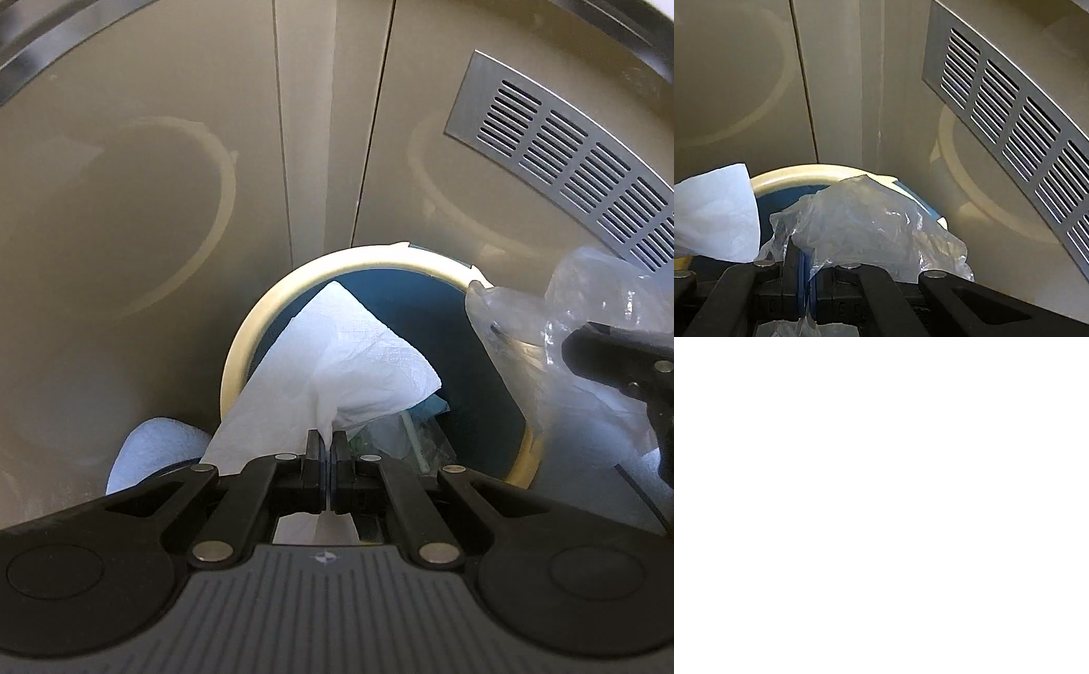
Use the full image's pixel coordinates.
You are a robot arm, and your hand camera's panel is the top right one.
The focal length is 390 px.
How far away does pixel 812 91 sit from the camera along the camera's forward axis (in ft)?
1.394

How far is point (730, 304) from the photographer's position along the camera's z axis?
7.2cm

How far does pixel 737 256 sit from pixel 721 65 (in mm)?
191

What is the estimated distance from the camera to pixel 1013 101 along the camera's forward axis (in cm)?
24.2

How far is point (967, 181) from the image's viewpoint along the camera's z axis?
34.3 centimetres

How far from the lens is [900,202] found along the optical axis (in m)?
0.160

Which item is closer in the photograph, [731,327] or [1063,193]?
[731,327]

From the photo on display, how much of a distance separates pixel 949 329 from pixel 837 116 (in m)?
0.426

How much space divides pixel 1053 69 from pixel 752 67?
27.4cm

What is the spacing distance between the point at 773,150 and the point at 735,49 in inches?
6.31

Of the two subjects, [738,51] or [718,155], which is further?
[718,155]

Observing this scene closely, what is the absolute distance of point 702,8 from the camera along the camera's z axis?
274 mm

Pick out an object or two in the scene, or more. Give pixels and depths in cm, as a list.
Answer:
- metal vent grille [1039,145]: 23.7 cm

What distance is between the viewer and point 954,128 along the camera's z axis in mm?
323

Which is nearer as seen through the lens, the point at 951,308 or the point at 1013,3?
the point at 951,308

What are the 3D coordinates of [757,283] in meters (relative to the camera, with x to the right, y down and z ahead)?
(-0.031, 0.030, 0.092)

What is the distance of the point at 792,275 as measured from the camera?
100 millimetres

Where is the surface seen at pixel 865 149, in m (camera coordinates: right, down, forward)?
(-0.024, -0.027, 0.561)
